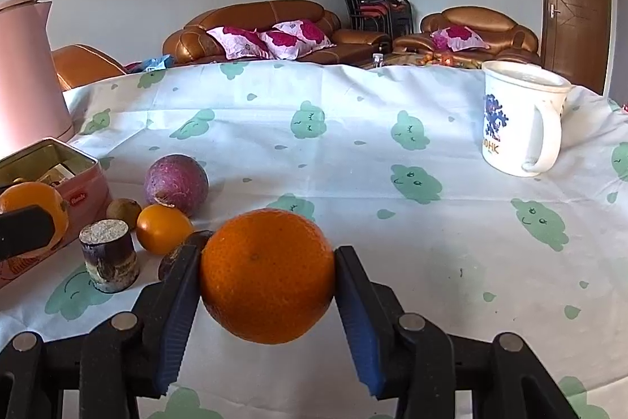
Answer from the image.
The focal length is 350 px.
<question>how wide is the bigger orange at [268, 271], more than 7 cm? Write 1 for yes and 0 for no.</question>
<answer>0</answer>
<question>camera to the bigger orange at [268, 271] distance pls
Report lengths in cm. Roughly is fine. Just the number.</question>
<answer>10</answer>
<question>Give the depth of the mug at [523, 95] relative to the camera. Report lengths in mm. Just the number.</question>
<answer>242</answer>
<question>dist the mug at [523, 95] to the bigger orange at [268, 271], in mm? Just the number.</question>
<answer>284</answer>
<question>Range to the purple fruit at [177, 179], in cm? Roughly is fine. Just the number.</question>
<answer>25</answer>
